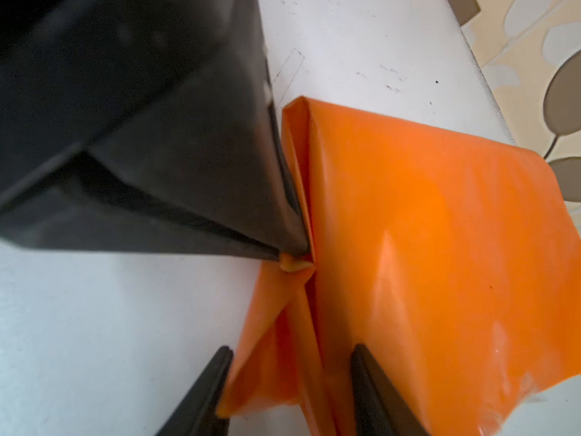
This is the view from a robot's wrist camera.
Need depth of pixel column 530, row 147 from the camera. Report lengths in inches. About 16.7 inches.
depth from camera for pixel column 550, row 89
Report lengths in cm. About 39.1 centimetres.
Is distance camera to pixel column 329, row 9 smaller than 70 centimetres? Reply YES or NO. YES.
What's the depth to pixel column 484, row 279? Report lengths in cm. About 13.2 centimetres.
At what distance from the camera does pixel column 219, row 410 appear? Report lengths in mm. About 79 millimetres.
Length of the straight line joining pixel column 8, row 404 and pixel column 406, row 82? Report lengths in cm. About 37.7 centimetres.
